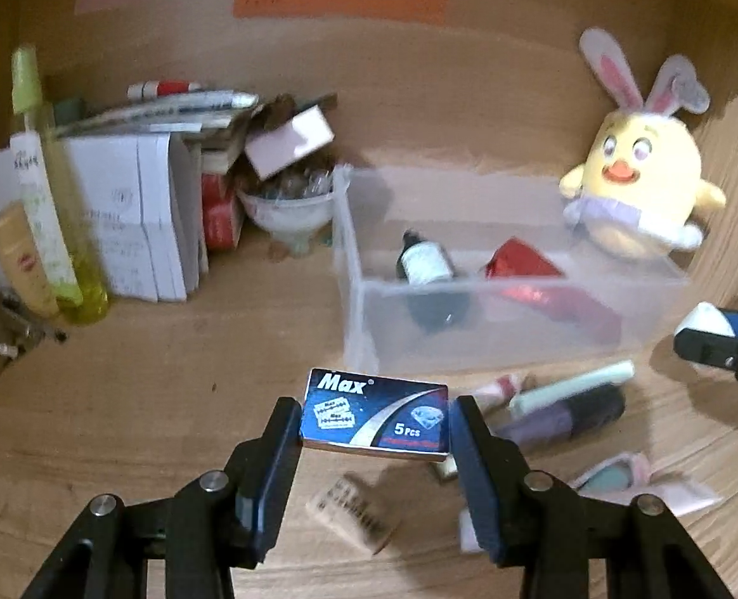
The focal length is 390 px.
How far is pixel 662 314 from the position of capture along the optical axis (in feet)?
0.80

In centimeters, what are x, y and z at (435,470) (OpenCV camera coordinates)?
(3.5, 8.9, 18.8)

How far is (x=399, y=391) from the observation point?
0.13 meters

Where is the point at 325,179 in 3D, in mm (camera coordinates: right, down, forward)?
(-38, -106, 330)

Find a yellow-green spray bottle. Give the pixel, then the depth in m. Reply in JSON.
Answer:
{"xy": [54, 203], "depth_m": 0.200}

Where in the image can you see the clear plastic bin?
(504, 315)

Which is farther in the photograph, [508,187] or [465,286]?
[508,187]

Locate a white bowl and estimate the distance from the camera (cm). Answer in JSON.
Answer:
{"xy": [286, 210], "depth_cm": 31.6}

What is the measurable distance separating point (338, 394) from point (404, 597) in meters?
0.10

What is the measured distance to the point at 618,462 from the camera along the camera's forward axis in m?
0.17

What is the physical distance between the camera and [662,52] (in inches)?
13.08

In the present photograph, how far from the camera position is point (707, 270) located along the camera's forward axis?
0.34 m

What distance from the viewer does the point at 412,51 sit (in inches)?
13.31

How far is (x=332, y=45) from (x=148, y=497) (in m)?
0.40

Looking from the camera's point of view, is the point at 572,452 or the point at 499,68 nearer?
the point at 572,452

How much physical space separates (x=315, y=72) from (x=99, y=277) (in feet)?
0.91

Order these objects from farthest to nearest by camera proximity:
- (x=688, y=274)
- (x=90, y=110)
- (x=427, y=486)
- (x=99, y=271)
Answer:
(x=688, y=274) > (x=90, y=110) > (x=99, y=271) > (x=427, y=486)

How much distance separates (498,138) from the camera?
1.343ft

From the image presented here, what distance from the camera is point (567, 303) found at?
0.708ft

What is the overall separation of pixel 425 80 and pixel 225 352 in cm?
32.6

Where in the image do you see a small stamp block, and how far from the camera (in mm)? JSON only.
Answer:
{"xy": [354, 511], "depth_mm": 160}
